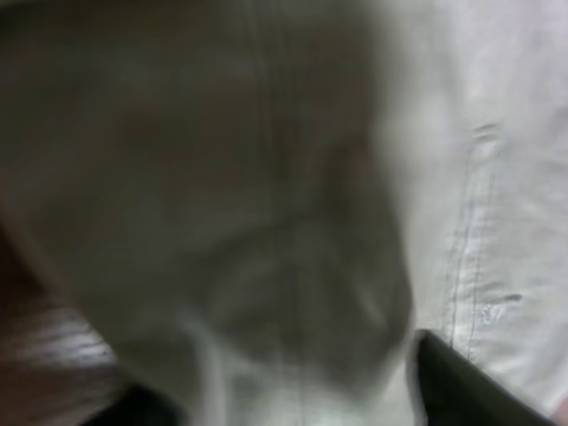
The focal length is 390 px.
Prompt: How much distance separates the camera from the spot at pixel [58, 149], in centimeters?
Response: 6.4

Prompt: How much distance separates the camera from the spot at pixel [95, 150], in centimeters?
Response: 6.5

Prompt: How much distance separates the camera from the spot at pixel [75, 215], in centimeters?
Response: 6.8

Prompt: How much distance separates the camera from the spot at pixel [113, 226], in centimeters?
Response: 7.1

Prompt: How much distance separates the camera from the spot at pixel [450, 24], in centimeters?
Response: 10.0

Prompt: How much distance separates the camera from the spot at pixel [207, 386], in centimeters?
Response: 9.2

